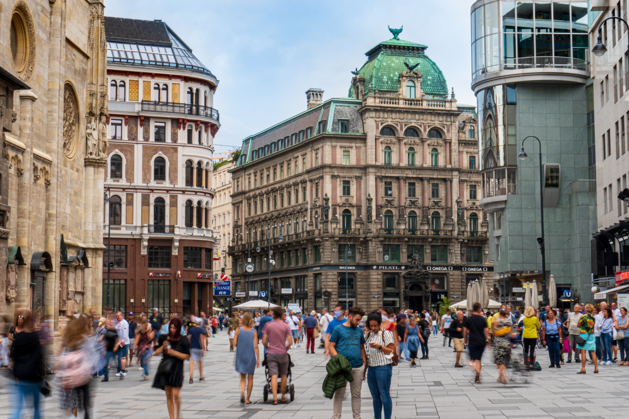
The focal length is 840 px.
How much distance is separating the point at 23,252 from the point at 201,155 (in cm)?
3969

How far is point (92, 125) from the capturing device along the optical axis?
129 feet

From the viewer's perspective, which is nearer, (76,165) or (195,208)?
(76,165)

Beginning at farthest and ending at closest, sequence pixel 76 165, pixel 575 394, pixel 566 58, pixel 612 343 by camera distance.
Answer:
1. pixel 566 58
2. pixel 76 165
3. pixel 612 343
4. pixel 575 394

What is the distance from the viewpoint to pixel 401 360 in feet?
98.6

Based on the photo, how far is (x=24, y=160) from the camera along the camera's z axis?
29.7 m

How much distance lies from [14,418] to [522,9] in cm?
5716

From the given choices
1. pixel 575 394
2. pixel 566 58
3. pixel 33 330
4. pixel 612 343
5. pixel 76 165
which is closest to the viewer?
pixel 33 330

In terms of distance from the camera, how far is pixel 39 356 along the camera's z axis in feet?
40.0

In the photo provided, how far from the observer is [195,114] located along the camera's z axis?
68688mm

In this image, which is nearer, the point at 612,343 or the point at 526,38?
the point at 612,343

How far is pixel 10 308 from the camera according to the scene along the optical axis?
94.5 feet

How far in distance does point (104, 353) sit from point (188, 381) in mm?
2388

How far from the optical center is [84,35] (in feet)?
126

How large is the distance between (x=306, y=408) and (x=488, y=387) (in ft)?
17.4

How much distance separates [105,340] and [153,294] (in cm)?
4596

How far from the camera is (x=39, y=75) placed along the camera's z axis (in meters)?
32.2

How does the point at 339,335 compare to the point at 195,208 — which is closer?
the point at 339,335

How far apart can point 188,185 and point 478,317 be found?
50513 millimetres

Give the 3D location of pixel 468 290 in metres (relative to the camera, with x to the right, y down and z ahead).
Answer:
(8.97, 4.73, 49.06)

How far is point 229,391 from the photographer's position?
765 inches

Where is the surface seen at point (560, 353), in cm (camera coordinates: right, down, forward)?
(754, 441, 2586)

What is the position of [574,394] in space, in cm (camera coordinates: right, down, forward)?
(525, 375, 1705)
